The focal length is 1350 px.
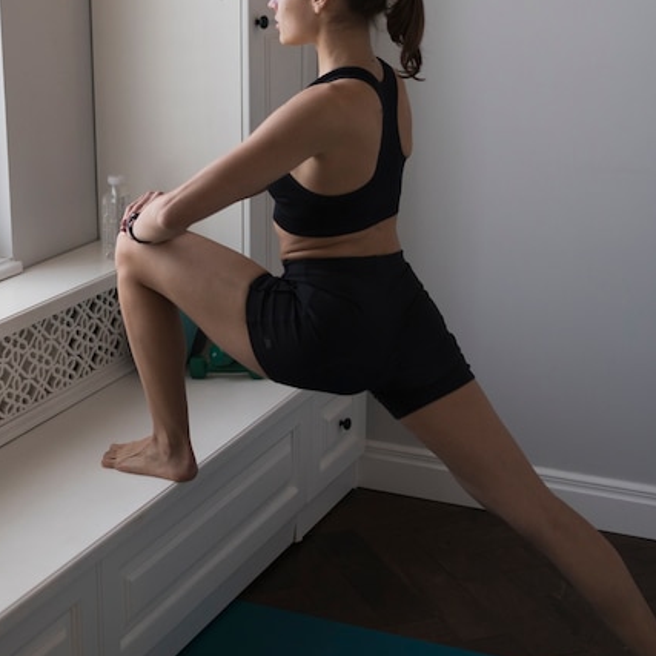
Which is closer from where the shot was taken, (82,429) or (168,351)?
(168,351)

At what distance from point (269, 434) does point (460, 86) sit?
1045 millimetres

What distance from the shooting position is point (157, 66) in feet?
10.9

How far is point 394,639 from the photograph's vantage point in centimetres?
302

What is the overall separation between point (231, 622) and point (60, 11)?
1498 millimetres

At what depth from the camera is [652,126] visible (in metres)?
3.34

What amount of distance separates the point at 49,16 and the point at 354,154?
1219 millimetres

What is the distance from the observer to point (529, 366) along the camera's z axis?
3.62m

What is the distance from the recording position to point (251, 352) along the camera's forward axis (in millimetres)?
2388

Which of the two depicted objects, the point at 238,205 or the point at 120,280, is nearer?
the point at 120,280

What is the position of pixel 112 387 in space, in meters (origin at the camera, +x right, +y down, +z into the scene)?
(-0.51, 0.14, 3.22)

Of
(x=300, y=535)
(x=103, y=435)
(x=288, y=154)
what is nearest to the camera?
(x=288, y=154)

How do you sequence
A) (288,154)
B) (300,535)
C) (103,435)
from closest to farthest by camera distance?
(288,154) → (103,435) → (300,535)

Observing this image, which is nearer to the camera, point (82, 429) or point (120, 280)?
point (120, 280)

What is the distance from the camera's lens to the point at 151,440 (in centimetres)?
279

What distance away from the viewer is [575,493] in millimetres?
3649

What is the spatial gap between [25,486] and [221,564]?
1.70 feet

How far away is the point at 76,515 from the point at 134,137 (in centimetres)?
118

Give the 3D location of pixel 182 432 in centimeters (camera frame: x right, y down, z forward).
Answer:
(-29, 21, 270)

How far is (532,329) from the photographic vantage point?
3593 mm

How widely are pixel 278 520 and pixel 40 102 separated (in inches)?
45.2

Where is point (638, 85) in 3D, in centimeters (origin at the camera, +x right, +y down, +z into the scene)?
(76, -60, 332)

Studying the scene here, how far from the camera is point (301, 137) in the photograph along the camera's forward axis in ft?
7.33
